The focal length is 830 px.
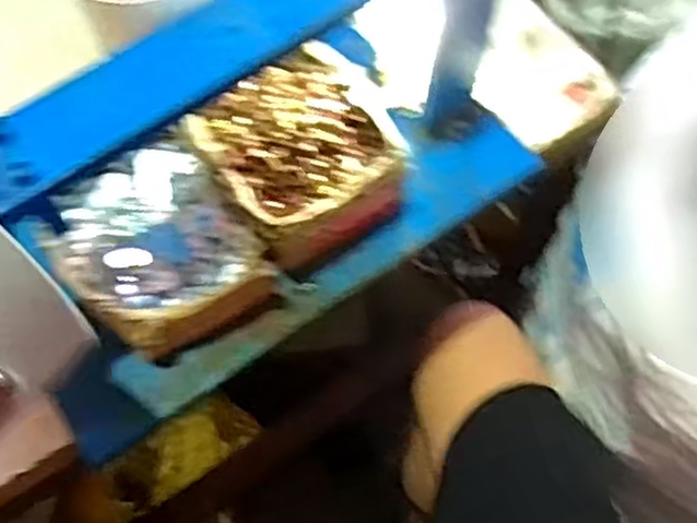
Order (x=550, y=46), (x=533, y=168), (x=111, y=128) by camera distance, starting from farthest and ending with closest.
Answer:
1. (x=550, y=46)
2. (x=533, y=168)
3. (x=111, y=128)

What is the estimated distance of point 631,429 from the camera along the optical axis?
24.26 inches

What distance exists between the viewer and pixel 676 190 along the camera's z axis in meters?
0.569

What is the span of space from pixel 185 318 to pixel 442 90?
22.8cm

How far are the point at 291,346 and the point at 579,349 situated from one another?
0.508 meters

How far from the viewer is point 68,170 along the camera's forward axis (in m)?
0.393

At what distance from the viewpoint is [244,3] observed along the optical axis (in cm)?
43.6

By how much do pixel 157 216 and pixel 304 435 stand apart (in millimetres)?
631

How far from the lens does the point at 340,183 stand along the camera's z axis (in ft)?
1.681

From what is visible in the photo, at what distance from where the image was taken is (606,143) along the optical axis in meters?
0.614

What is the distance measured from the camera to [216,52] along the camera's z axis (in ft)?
1.383

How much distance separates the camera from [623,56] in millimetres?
773

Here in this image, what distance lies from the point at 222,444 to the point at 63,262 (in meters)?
0.593

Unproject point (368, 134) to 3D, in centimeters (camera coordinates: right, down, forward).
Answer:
(1.3, -8.1, 52.5)

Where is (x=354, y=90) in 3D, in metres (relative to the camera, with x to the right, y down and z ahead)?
(0.004, -0.112, 0.536)

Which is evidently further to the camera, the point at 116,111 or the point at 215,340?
the point at 215,340

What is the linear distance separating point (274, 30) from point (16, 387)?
0.220 meters

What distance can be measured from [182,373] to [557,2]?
1.880ft

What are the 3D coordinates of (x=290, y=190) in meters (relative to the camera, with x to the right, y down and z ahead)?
(-0.037, -0.045, 0.519)

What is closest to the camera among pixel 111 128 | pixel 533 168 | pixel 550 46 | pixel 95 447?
pixel 111 128

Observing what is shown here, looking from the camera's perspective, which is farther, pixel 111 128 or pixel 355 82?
pixel 355 82

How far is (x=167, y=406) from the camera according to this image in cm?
51.1

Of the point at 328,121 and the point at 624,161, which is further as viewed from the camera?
the point at 624,161
